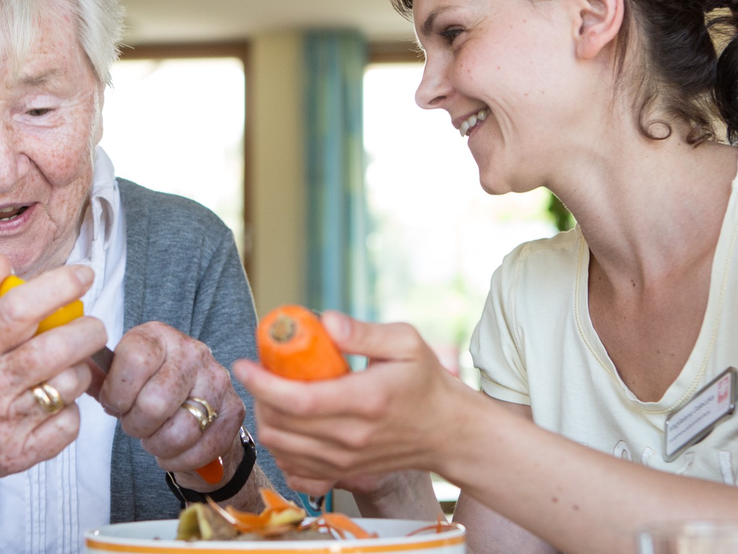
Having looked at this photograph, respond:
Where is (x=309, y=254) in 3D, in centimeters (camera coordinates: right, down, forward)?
(-38, -14, 922)

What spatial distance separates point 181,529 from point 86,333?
0.27 meters

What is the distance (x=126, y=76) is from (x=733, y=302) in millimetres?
8394

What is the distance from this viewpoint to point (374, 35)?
9478mm

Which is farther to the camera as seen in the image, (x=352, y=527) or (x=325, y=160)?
(x=325, y=160)

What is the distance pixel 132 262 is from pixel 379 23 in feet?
24.5

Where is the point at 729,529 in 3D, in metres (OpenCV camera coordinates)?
(0.21, 0.15, 0.84)

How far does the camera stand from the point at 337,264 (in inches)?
362

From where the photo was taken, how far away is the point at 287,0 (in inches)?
337

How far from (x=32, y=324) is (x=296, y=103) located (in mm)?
8186

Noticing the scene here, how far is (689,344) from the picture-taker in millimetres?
1512

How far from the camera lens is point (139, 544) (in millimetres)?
987

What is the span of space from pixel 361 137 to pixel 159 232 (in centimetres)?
749

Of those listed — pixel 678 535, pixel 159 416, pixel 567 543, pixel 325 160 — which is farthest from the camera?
pixel 325 160

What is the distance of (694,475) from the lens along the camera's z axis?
147 cm

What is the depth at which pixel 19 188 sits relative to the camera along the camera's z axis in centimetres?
164

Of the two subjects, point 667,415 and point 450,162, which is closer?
point 667,415

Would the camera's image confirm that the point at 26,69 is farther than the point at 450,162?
No

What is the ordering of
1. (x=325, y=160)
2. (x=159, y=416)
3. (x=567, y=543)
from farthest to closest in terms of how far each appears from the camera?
(x=325, y=160), (x=159, y=416), (x=567, y=543)

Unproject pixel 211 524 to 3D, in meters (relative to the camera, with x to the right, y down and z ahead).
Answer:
(-0.12, 0.18, 1.05)

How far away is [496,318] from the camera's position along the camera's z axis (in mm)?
1738

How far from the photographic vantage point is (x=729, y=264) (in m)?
1.45

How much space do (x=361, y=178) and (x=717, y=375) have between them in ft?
25.8
